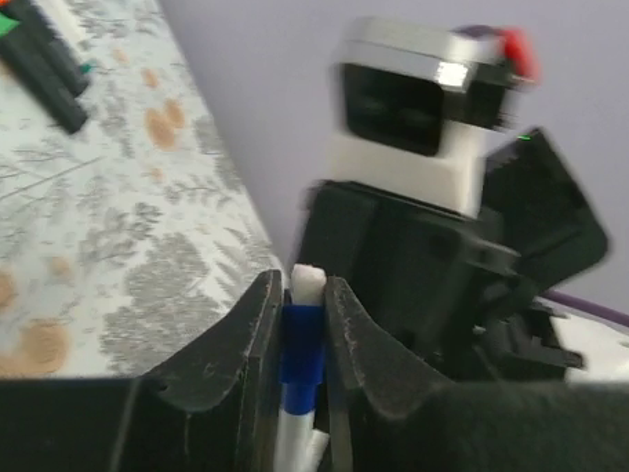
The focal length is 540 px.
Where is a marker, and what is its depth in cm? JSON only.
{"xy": [6, 37], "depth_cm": 32.6}
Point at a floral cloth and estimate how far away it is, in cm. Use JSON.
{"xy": [39, 251], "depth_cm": 30.9}
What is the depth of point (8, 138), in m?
0.32
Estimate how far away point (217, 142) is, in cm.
57.2
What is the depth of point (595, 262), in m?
0.26
